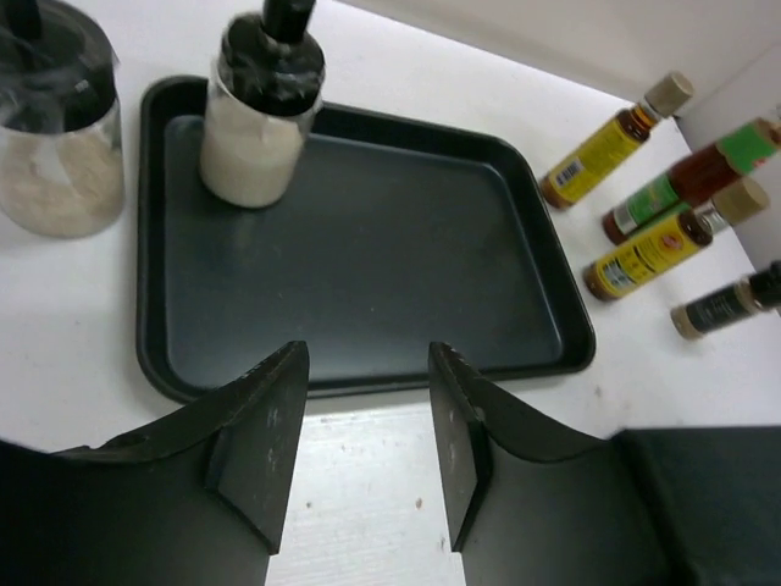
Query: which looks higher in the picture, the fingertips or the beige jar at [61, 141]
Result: the beige jar at [61, 141]
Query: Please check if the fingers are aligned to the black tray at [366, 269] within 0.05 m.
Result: no
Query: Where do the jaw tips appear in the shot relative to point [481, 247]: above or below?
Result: below
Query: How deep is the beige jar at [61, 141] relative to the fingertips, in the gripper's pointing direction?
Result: 0.110 m
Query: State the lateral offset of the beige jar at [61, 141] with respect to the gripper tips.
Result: left 0.141 m
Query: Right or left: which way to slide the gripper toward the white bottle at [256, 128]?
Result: left
